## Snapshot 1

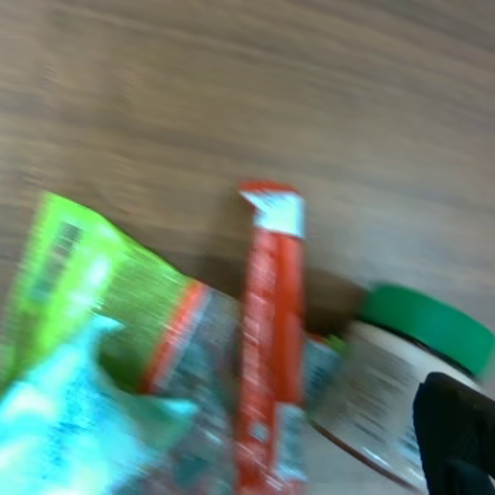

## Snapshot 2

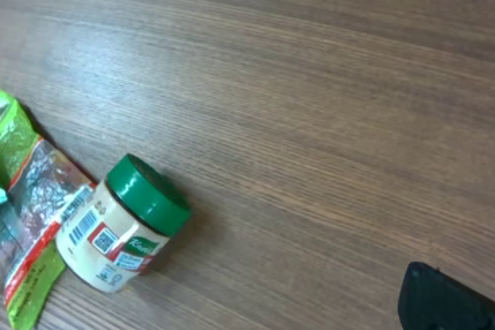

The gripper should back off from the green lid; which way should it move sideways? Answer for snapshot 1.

left

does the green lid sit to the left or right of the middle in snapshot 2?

left

